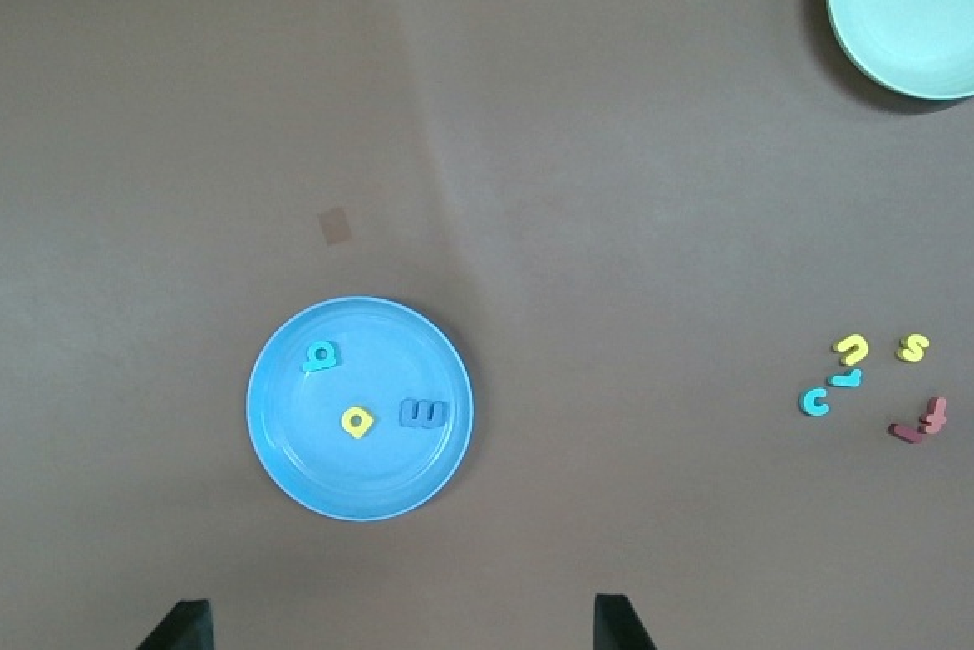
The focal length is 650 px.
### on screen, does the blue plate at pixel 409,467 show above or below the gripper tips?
above

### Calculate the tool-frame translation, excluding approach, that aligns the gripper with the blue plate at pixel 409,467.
0.024 m to the left, 0.066 m down

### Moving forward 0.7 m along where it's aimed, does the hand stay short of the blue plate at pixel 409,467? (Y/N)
N

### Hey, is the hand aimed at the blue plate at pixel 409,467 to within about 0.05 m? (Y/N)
N

